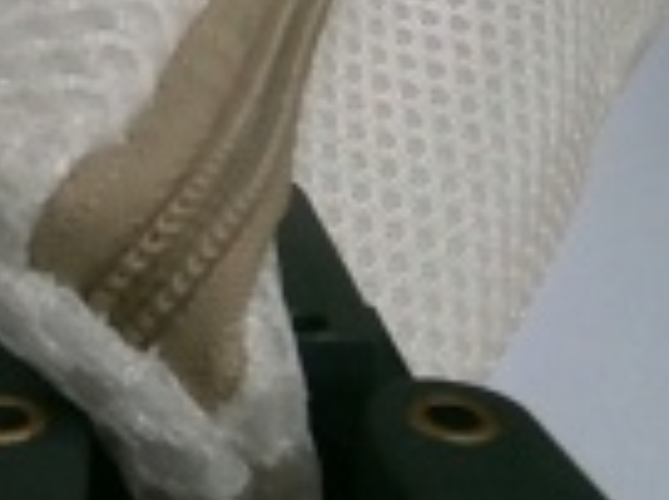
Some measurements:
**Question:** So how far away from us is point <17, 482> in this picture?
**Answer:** Approx. 6.3cm

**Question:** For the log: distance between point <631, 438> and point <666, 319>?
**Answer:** Approx. 2.8cm

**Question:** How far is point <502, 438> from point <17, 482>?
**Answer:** Approx. 3.0cm

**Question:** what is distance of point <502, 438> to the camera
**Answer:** Approx. 7.2cm

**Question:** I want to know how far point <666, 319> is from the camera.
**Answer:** Approx. 20.8cm

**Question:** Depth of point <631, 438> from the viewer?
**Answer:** Approx. 18.9cm

